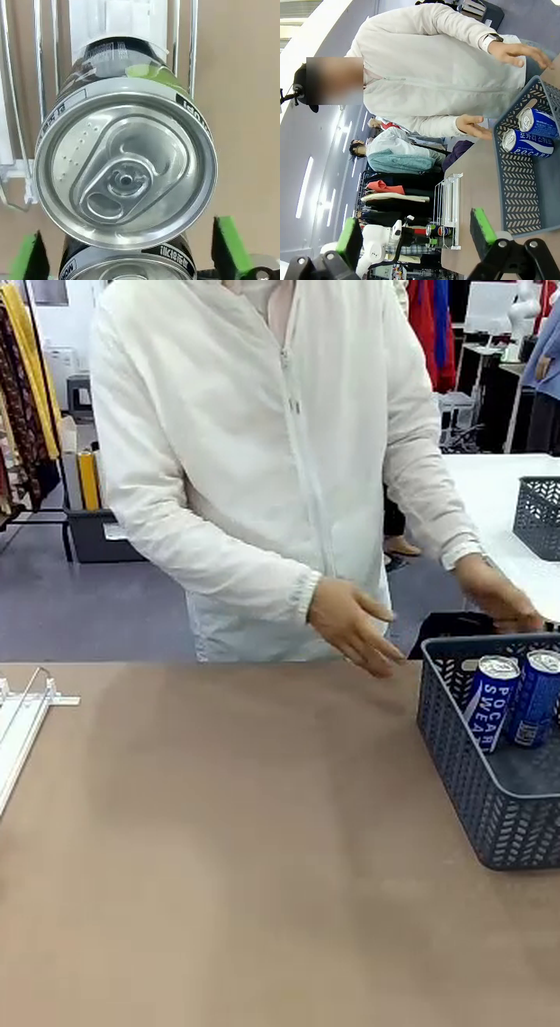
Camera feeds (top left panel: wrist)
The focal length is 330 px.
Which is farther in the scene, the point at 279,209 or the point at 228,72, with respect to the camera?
the point at 279,209

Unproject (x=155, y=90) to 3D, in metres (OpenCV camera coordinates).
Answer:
(0.004, -0.013, 0.088)

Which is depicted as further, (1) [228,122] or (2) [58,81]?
(1) [228,122]

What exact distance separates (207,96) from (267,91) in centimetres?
5.1

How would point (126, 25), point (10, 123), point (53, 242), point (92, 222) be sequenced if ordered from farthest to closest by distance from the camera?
point (53, 242)
point (10, 123)
point (126, 25)
point (92, 222)

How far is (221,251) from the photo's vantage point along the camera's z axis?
4.90 inches

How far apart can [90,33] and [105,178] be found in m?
0.143

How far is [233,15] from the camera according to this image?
217mm

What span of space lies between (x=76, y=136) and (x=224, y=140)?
0.628 feet

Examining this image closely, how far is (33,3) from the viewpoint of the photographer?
0.199 meters

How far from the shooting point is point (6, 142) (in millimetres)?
237

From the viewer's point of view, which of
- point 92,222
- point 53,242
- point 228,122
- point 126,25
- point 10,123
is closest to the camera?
point 92,222

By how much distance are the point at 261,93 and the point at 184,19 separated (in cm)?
8.5

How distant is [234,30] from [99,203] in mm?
178

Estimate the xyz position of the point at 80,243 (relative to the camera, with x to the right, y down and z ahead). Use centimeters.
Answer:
(-2.2, 3.9, 11.8)

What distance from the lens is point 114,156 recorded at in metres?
0.091

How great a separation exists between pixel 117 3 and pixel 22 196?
18.1 cm

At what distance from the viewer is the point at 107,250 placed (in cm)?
11.1

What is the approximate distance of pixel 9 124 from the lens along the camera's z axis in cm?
23.4

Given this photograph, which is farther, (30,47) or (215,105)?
(215,105)

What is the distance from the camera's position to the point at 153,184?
3.77 inches

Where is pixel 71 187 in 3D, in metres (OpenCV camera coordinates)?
(-0.020, 0.014, 0.095)

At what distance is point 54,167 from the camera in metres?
0.093
